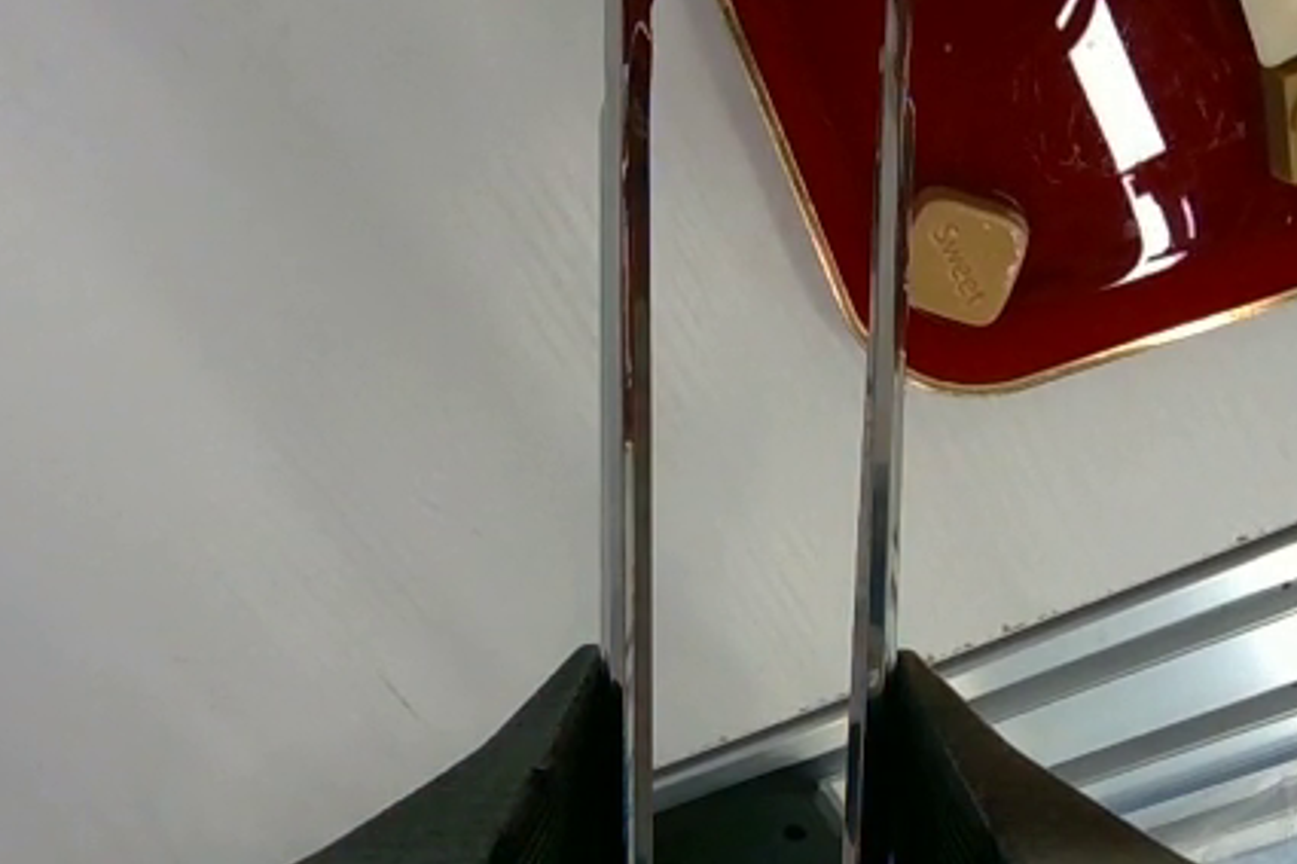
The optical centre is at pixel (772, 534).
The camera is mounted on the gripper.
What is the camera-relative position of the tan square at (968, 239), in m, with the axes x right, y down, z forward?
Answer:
(0.040, -0.060, 0.243)
